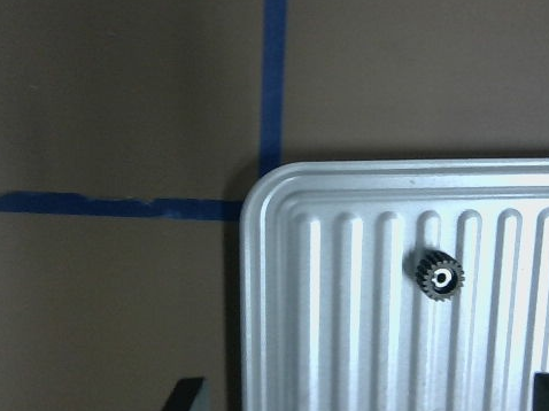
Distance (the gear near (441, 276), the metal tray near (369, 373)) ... 0.064 metres
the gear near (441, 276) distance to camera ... 0.265 metres
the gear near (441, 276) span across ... 0.023 metres
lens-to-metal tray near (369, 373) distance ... 0.276 metres
